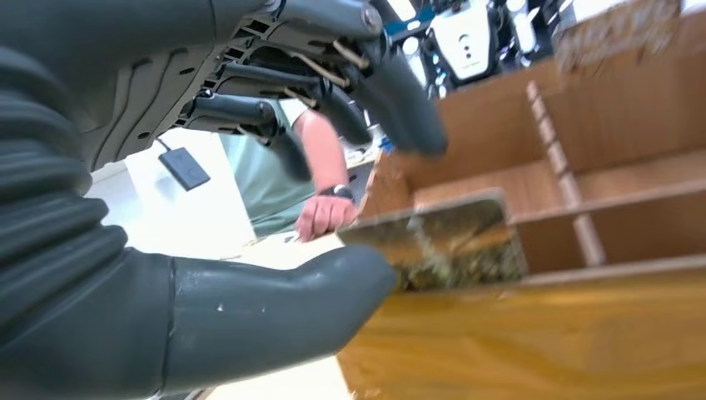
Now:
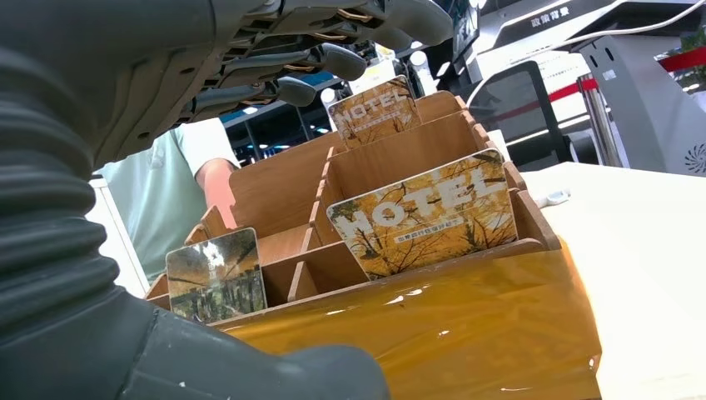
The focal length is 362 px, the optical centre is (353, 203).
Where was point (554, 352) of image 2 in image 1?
out of view
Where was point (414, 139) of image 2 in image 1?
[665, 74]
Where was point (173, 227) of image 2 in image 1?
[268, 177]
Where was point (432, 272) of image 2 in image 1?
out of view
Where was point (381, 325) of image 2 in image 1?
out of view
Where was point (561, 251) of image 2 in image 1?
out of view
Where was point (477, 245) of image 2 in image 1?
out of view
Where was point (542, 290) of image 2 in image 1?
out of view
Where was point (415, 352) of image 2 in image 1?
out of view
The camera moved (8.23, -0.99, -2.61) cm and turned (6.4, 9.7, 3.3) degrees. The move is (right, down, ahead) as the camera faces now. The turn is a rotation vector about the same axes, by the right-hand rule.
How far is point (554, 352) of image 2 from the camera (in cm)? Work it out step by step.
Match in image 1: out of view, so can't triangulate
Depth by eye: about 12.1 cm
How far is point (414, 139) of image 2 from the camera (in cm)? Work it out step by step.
Match in image 1: (665, 74)
Lens distortion: small
With the camera's turn undone = (665, 74) rotated by (-6.4, -9.7, -3.3) degrees = (558, 116)
Shift in x = 558 - 414 = 144 px
Pixels from centre = 558 - 353 = 205 px
Depth = (focal length * move right - pixels from centre * move ahead) / shift = (362 * 8.23 - 205 * (-2.61)) / 144 = (2979.26 - (-535.05)) / 144 = 3514.31 / 144 = 24.4 cm
